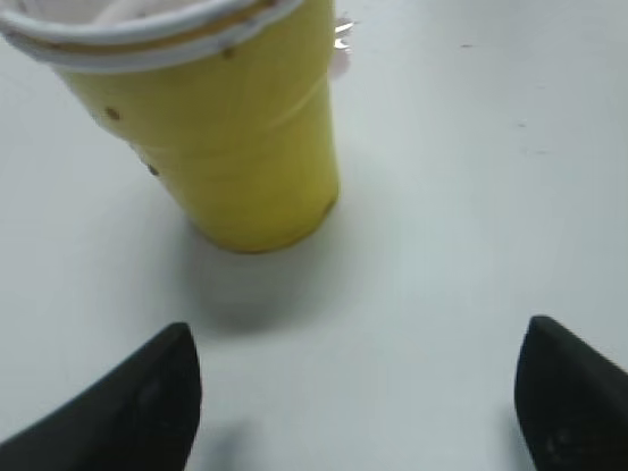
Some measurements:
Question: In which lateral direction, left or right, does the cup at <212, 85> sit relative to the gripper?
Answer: Left.

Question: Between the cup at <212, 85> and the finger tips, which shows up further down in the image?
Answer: The finger tips.

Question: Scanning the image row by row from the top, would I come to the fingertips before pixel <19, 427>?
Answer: Yes.

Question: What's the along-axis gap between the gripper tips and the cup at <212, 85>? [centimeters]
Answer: 1.1 cm.

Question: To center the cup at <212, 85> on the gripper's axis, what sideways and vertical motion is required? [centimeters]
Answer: Left: 2.8 cm, up: 5.8 cm.

